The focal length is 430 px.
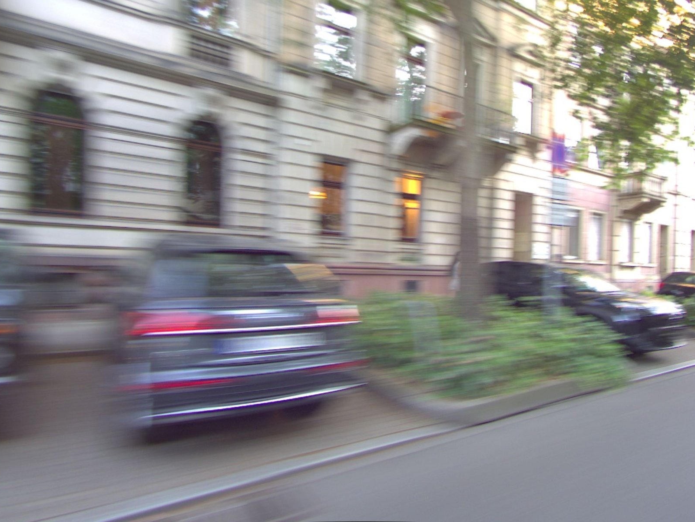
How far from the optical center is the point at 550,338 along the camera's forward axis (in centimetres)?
532

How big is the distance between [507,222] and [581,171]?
525 cm

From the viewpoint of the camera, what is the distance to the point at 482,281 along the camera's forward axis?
5297 millimetres

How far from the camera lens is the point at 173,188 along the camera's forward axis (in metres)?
8.78

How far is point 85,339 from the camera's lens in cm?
653

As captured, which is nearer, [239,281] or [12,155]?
[239,281]

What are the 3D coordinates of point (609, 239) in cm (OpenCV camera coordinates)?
(1118, -89, 1777)

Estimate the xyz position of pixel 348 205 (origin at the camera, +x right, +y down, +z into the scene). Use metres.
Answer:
(0.04, -1.37, 10.98)

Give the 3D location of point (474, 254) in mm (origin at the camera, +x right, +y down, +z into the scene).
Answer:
(1577, -79, 5225)

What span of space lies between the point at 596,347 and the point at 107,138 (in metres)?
8.90

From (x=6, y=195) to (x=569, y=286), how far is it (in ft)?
32.1

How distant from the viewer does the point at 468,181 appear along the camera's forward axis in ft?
17.2

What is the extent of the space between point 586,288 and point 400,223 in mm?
5876

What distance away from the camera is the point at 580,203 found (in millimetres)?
16710

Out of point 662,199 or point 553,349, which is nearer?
point 553,349

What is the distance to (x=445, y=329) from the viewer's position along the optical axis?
5.37 meters

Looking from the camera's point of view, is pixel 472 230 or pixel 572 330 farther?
pixel 572 330

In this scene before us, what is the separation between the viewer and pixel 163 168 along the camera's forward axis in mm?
8682

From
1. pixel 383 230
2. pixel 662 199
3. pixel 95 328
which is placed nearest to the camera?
pixel 95 328

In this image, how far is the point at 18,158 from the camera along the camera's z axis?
25.5ft

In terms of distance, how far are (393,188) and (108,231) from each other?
6833mm

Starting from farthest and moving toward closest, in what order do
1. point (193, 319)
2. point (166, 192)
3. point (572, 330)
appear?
point (166, 192), point (572, 330), point (193, 319)

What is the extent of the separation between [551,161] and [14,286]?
6430 millimetres
